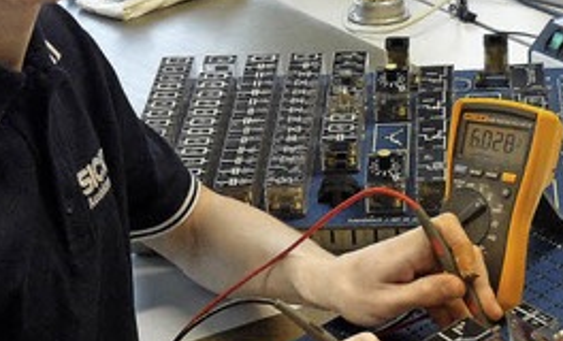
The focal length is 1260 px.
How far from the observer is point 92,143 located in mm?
1107

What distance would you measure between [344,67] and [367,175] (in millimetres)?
242

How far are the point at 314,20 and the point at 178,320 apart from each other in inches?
35.5

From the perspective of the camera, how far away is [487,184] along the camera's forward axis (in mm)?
1083

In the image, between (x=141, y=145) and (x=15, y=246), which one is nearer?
(x=15, y=246)

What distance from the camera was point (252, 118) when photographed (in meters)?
1.42

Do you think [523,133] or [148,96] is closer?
[523,133]

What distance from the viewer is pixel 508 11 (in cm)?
201

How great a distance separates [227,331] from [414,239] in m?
0.21

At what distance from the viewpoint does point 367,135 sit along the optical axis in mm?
1362

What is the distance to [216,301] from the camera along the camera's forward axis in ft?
3.89

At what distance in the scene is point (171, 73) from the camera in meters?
1.56

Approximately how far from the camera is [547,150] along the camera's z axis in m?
1.07

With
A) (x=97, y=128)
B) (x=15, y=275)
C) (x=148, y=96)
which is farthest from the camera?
(x=148, y=96)

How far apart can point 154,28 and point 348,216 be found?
871 millimetres

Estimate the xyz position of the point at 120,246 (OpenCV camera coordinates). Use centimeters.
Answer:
(-14, 7, 113)

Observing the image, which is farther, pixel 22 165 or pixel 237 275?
pixel 237 275

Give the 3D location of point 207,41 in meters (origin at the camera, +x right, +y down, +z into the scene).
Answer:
(-0.11, -0.20, 1.93)

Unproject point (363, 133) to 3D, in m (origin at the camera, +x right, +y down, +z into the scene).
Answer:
(0.09, -0.04, 1.36)

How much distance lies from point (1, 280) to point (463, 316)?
1.18ft

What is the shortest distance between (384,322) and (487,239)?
11 centimetres

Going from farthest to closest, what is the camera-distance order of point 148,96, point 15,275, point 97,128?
point 148,96, point 97,128, point 15,275

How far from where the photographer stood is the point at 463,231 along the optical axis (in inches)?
41.6
